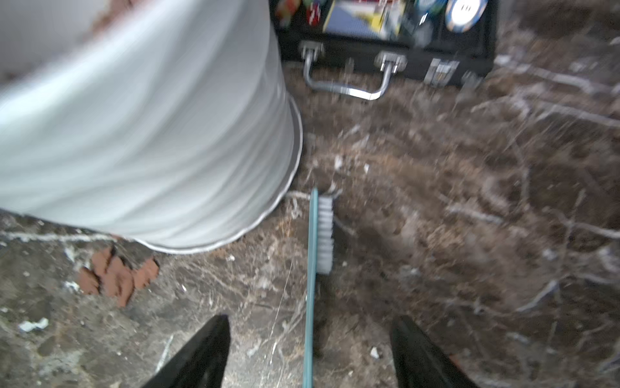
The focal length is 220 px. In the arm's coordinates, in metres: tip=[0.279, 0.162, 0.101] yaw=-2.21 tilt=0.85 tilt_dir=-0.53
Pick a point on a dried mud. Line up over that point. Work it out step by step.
Dried mud: pixel (114, 275)
Spot straight below the gripper: (323, 308)
Gap right in the image ≈ -0.209 m
Gap up in the image ≈ 0.025 m
Image right, in the arm's axes = (cos(yaw), sin(yaw)) = (cos(-2.21), sin(-2.21)) = (-0.597, -0.803)
Image up, in the arm's axes = (-sin(yaw), cos(yaw)) = (0.803, -0.597)
Move = gap right × image right + gap up × image up = -0.209 × (-0.597, -0.803) + 0.025 × (0.803, -0.597) = (0.145, 0.153) m
New position = tip + move = (0.279, 0.162) + (0.145, 0.153) = (0.424, 0.315) m
Distance to move = √(0.145² + 0.153²) = 0.211 m
Already lined up (within 0.02 m)? 0.211 ≥ 0.02, so no
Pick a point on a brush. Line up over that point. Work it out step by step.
Brush: pixel (311, 285)
Spot straight below the gripper: (323, 308)
Gap right in the image ≈ -0.010 m
Gap up in the image ≈ 0.016 m
Image right, in the arm's axes = (cos(yaw), sin(yaw)) = (cos(-2.21), sin(-2.21)) = (-0.597, -0.803)
Image up, in the arm's axes = (-sin(yaw), cos(yaw)) = (0.803, -0.597)
Move = gap right × image right + gap up × image up = -0.010 × (-0.597, -0.803) + 0.016 × (0.803, -0.597) = (0.019, -0.002) m
New position = tip + move = (0.279, 0.162) + (0.019, -0.002) = (0.298, 0.160) m
Distance to move = √(0.019² + (-0.002)²) = 0.019 m
Already lined up (within 0.02 m)? 0.019 < 0.02, so yes
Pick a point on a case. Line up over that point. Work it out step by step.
Case: pixel (415, 54)
Spot straight below the gripper: (323, 308)
Gap right in the image ≈ 0.107 m
Gap up in the image ≈ 0.235 m
Image right, in the arm's axes = (cos(yaw), sin(yaw)) = (cos(-2.21), sin(-2.21)) = (-0.597, -0.803)
Image up, in the arm's axes = (-sin(yaw), cos(yaw)) = (0.803, -0.597)
Move = gap right × image right + gap up × image up = 0.107 × (-0.597, -0.803) + 0.235 × (0.803, -0.597) = (0.125, -0.226) m
New position = tip + move = (0.279, 0.162) + (0.125, -0.226) = (0.404, -0.064) m
Distance to move = √(0.125² + (-0.226)²) = 0.258 m
Already lined up (within 0.02 m)? 0.258 ≥ 0.02, so no
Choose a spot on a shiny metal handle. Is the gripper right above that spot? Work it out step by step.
Shiny metal handle: pixel (348, 87)
Spot straight below the gripper: (323, 308)
Gap right in the image ≈ 0.036 m
Gap up in the image ≈ 0.225 m
Image right, in the arm's axes = (cos(yaw), sin(yaw)) = (cos(-2.21), sin(-2.21)) = (-0.597, -0.803)
Image up, in the arm's axes = (-sin(yaw), cos(yaw)) = (0.803, -0.597)
Move = gap right × image right + gap up × image up = 0.036 × (-0.597, -0.803) + 0.225 × (0.803, -0.597) = (0.159, -0.163) m
New position = tip + move = (0.279, 0.162) + (0.159, -0.163) = (0.438, -0.001) m
Distance to move = √(0.159² + (-0.163)²) = 0.228 m
Lined up (within 0.02 m)? 0.228 ≥ 0.02, so no
